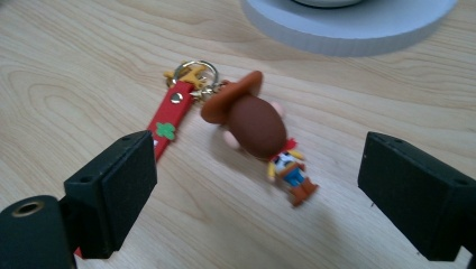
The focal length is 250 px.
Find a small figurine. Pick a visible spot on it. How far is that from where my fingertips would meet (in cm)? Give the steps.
Where the fingertips would meet: pixel (256, 148), depth ≈ 11.2 cm
Small figurine: pixel (235, 109), depth ≈ 12.6 cm
Forward = object depth − fingertip depth = 12.6 − 11.2 = 1.4 cm
Right of the fingertips ≈ -1.0 cm
Down from the fingertips ≈ -1.9 cm
Distance = √(forward² + right² + down²) = √(1.4² + (-1.0)² + (-1.9)²) = 2.6 cm
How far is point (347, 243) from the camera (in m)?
0.111
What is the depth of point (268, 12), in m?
0.181
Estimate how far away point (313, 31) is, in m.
0.166
